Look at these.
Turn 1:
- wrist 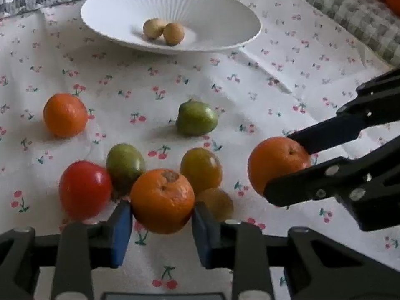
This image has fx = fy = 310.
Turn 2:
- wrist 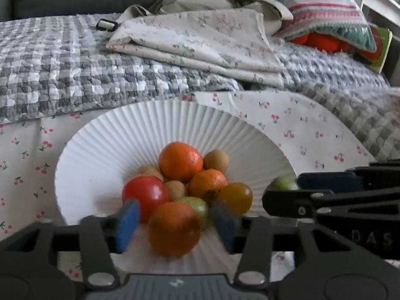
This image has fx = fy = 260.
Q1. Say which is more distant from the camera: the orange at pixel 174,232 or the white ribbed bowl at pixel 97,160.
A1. The farther one is the white ribbed bowl.

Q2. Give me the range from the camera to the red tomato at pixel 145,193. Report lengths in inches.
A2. 7.3 in from the camera.

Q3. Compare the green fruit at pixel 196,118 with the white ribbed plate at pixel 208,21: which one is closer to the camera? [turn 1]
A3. The green fruit is closer to the camera.

